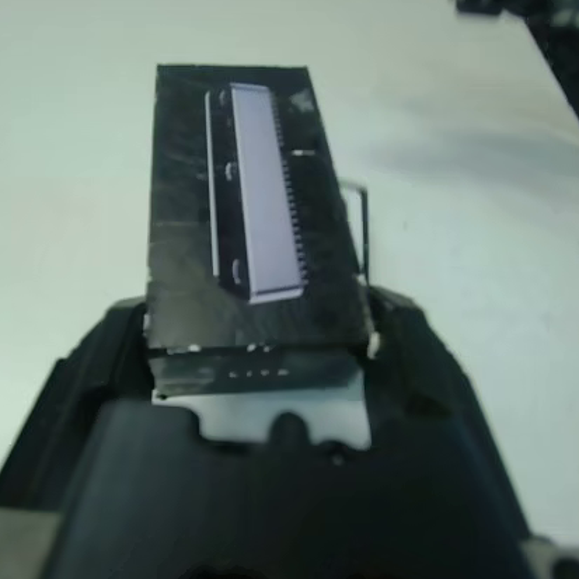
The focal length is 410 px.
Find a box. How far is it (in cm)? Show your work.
Location: (257, 299)
Edges: (150, 231), (348, 231)
Span in pixels = 348 − 150 = 198 px
Actual span ≈ 4.9 cm
Depth = focal length × actual span ÷ span in pixels = 410 × 4.9 ÷ 198 = 10.1 cm
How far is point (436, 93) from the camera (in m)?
0.354
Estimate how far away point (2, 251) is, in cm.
17.6
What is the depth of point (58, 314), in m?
0.164
